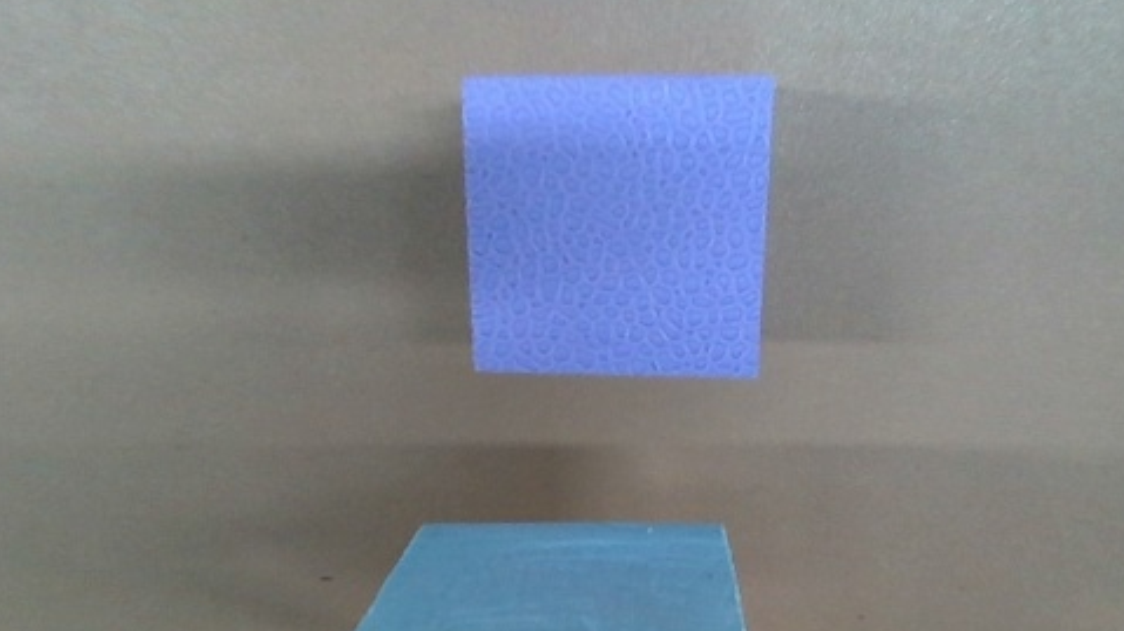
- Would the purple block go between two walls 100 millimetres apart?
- Yes
